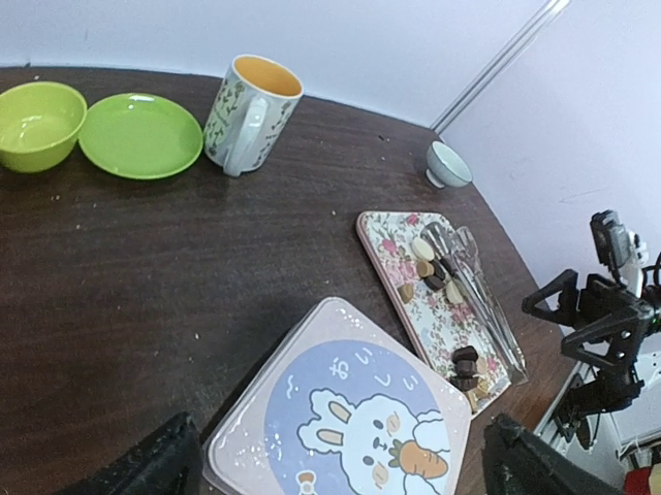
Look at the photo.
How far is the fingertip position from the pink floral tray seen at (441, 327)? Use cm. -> I'd put it at 37.3 centimeters.
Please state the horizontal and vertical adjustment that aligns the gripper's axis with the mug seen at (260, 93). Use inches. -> You'd move 3.2 inches left and 4.2 inches up.
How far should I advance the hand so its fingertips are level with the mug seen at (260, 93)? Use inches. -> Roughly 11.3 inches ahead of the tips.
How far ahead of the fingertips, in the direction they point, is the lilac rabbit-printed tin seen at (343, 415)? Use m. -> The lilac rabbit-printed tin seen at (343, 415): 0.109 meters.
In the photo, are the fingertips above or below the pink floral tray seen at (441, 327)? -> In the photo, the fingertips are below the pink floral tray seen at (441, 327).
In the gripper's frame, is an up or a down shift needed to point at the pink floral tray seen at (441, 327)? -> Go down.
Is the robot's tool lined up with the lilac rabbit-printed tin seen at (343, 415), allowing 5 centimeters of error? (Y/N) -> N.
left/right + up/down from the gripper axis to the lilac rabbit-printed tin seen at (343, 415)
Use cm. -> Move 0.1 centimeters right and 12.0 centimeters down.
